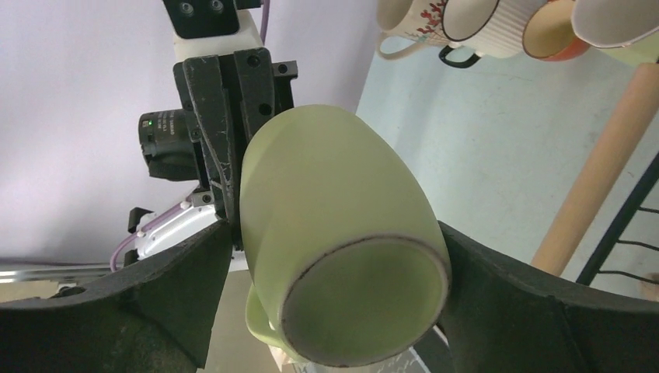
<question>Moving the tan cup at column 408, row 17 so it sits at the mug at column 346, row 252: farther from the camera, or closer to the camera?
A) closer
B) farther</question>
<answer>A</answer>
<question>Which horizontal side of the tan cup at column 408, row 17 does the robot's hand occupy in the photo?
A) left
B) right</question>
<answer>A</answer>
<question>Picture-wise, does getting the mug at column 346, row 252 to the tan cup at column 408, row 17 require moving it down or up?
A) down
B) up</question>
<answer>B</answer>
